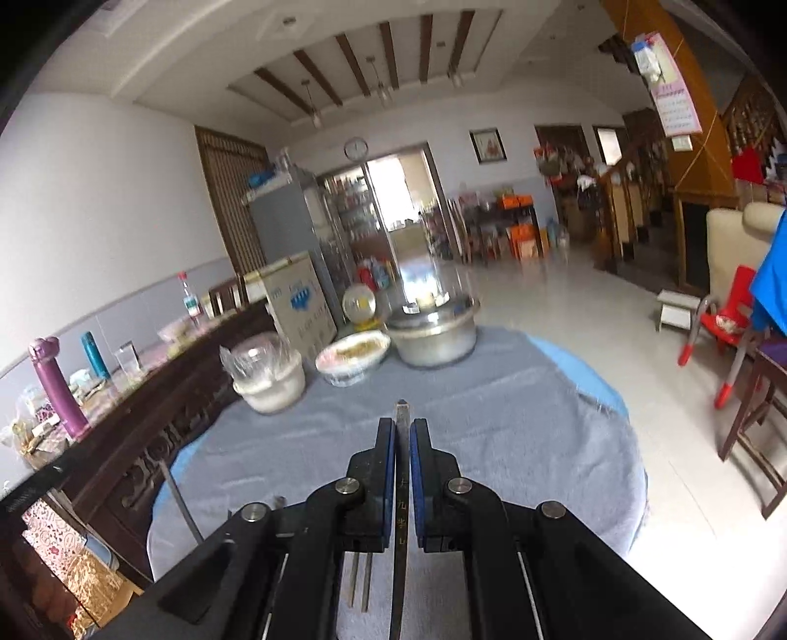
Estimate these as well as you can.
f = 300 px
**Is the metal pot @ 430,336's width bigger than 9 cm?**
yes

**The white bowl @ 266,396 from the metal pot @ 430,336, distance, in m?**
0.370 m

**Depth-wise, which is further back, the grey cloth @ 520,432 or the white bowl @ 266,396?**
the white bowl

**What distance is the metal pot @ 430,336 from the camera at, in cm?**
58.0 cm

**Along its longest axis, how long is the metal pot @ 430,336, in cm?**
17.3 cm

